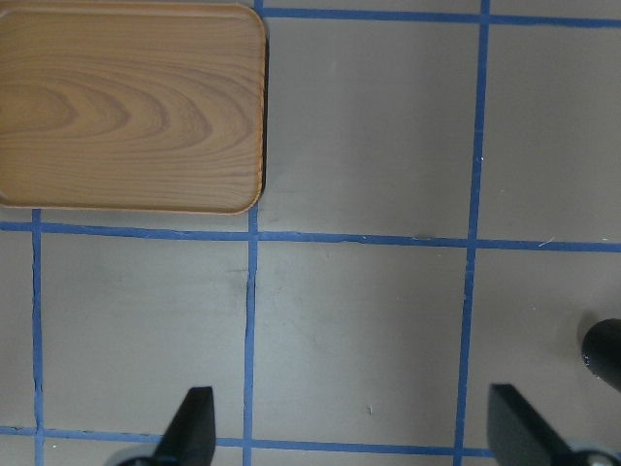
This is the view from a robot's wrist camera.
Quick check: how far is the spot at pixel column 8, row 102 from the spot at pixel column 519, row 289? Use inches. 23.7 inches
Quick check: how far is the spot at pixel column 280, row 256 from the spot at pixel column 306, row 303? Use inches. 2.3 inches
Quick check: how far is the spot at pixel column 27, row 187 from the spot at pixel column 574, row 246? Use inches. 24.0 inches
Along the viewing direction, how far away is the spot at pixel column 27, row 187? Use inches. 19.6 inches
